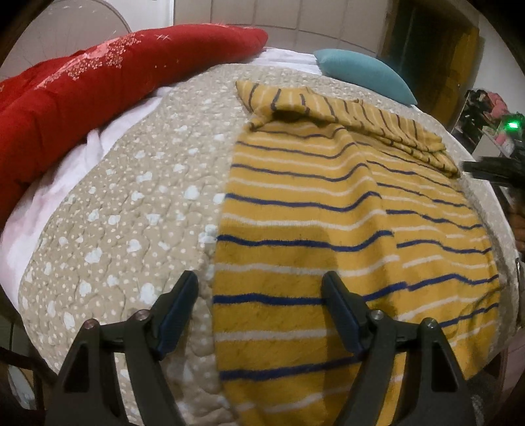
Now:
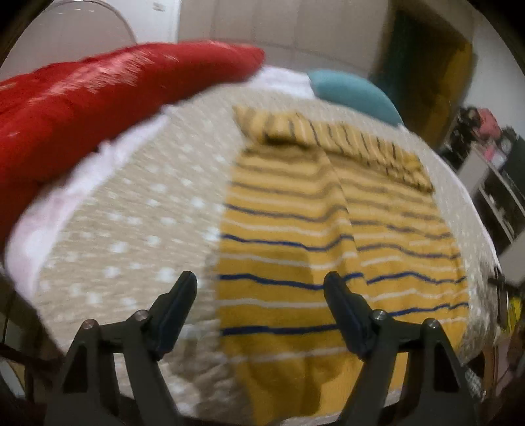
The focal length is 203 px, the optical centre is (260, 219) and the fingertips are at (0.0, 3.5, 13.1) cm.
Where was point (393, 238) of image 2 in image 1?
[429, 230]
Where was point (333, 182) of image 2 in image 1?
[358, 162]
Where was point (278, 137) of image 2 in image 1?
[289, 111]
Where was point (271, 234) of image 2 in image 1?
[286, 231]
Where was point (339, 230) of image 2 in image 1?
[374, 223]
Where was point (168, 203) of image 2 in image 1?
[155, 196]
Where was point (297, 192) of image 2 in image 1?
[315, 175]
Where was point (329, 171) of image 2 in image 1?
[352, 149]
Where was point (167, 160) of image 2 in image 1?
[157, 143]
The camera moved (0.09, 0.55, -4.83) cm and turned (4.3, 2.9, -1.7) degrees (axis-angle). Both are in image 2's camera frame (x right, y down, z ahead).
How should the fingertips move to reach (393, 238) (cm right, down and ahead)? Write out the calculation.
In image 1: (429, 230)
Lens distortion: too large to triangulate
Estimated depth ≈ 20.2 cm
Right of the camera ≈ 15.9 cm
Down from the camera ≈ 2.2 cm
Offset = (right, down, depth) − fingertips = (15.9, 2.2, 20.2) − (0.0, 3.5, 13.1) = (15.9, -1.3, 7.1) cm
Would the fingertips close on that exact spot? no
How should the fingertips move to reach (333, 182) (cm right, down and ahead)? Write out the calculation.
In image 1: (358, 162)
Lens distortion: too large to triangulate
Estimated depth ≈ 23.3 cm
Right of the camera ≈ 9.0 cm
Down from the camera ≈ -4.5 cm
Offset = (right, down, depth) − fingertips = (9.0, -4.5, 23.3) − (0.0, 3.5, 13.1) = (9.0, -8.0, 10.2) cm
Would the fingertips close on that exact spot? no
